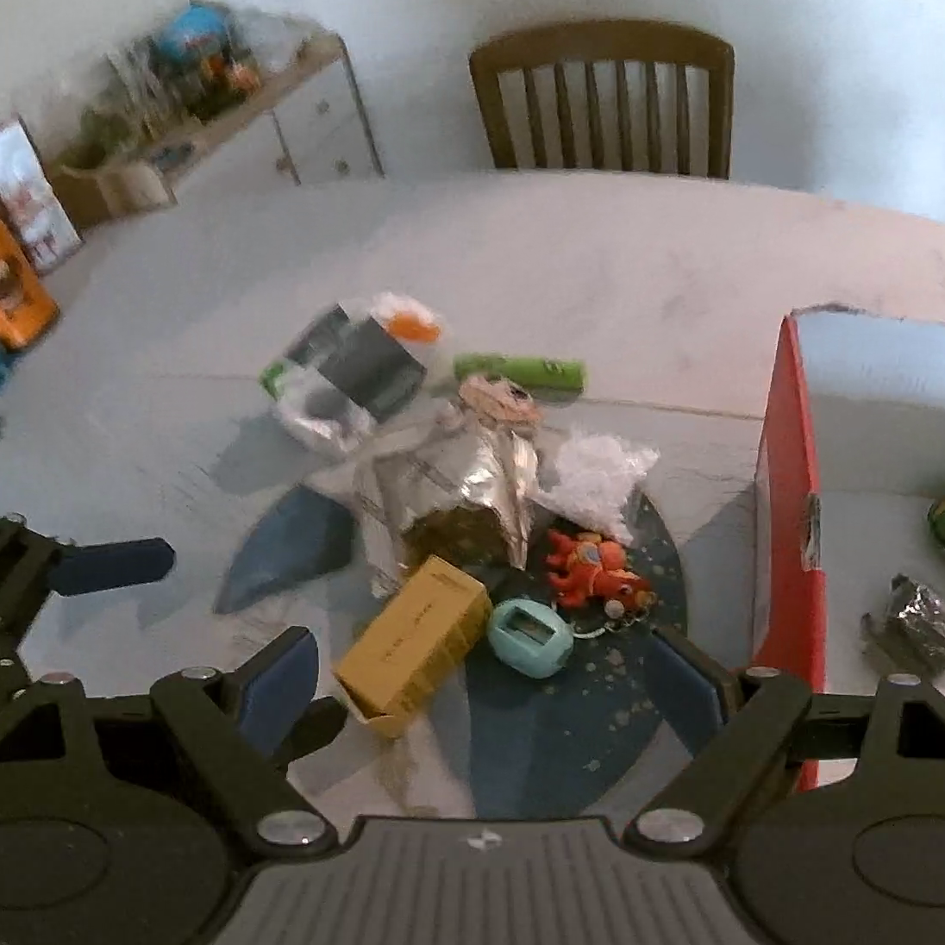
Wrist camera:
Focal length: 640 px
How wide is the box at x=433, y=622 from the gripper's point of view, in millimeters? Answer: 38 millimeters
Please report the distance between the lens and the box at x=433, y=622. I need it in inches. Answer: 10.0 inches
